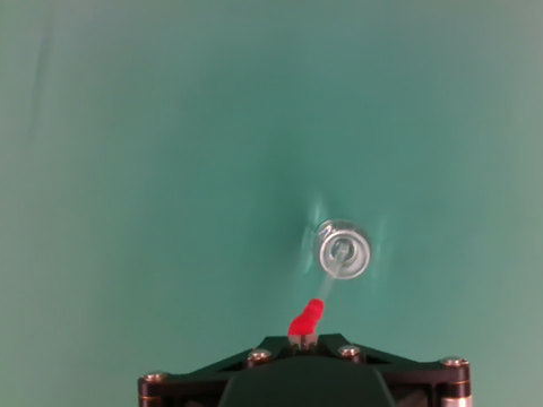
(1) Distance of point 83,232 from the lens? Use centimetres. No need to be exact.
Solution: Around 46 cm
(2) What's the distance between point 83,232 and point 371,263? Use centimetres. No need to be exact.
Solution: Around 26 cm
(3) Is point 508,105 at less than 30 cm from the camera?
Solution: No
